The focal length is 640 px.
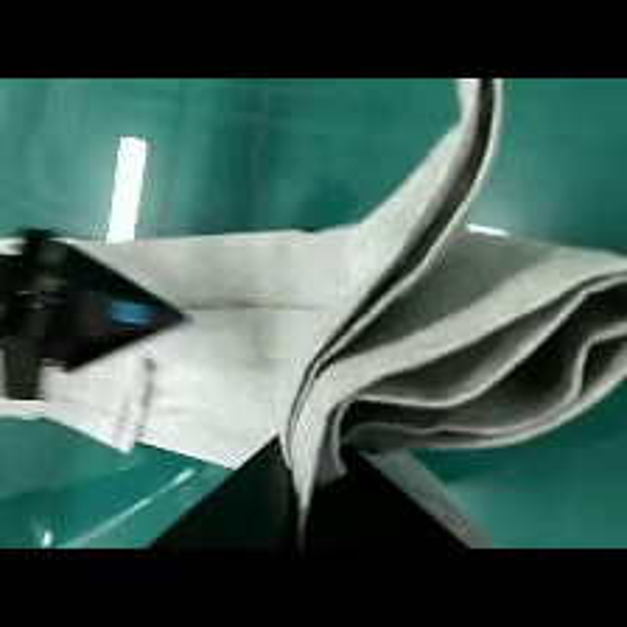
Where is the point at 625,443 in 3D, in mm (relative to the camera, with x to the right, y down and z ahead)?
(160, 43, 291)

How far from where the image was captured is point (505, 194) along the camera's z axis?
1.023 feet

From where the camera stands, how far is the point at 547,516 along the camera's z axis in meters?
0.313

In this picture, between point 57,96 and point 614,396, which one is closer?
point 614,396

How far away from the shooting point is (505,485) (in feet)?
1.061

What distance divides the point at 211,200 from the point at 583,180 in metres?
0.223

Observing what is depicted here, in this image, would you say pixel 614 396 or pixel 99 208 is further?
pixel 99 208

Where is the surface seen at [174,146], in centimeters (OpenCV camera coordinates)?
(-6.5, -13.6, 43.4)

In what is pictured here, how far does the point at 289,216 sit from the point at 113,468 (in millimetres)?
208

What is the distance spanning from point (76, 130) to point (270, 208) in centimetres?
19.5

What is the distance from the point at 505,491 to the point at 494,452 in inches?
0.79

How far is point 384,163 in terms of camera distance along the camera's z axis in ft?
1.138

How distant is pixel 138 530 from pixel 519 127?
32.9cm

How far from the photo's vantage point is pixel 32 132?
0.524 m

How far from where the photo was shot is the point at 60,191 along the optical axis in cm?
51.0

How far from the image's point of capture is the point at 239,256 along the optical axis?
375mm

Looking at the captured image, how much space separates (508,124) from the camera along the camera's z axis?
12.20 inches

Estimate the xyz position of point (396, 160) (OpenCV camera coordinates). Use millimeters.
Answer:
(66, -100, 343)

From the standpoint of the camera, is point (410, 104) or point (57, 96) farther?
point (57, 96)

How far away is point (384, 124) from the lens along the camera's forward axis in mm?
345

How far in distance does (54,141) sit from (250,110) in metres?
0.195
